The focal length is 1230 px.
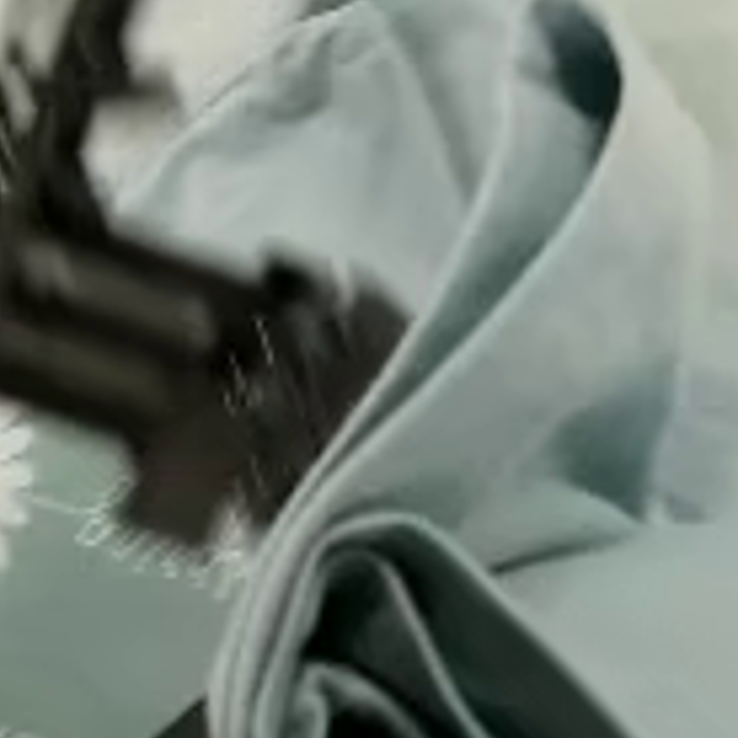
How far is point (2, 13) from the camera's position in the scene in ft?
2.04

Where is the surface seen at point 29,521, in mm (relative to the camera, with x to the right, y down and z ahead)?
(-162, 73, 572)

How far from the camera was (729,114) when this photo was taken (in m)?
0.42

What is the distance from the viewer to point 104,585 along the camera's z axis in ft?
1.77

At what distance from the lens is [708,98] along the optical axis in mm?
428

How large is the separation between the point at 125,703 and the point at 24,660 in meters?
0.07

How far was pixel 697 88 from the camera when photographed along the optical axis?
0.43m

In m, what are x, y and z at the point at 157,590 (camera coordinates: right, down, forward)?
(-0.092, 0.097, 0.524)

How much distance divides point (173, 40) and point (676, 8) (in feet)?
0.72

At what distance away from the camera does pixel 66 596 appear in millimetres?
553

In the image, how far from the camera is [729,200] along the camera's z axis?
1.372 feet

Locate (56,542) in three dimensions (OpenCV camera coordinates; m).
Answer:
(-0.146, 0.081, 0.560)

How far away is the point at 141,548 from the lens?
0.53m

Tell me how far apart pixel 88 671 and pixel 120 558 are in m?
0.05

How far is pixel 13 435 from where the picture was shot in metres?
0.58
